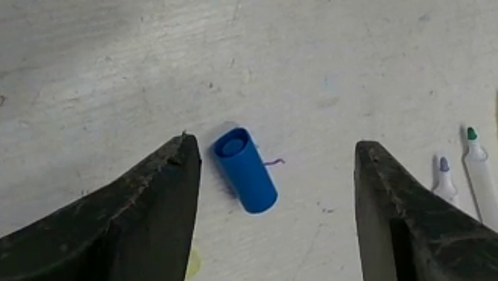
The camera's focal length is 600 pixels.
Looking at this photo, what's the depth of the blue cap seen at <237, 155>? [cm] 22cm.
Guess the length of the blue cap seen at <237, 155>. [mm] 34mm.
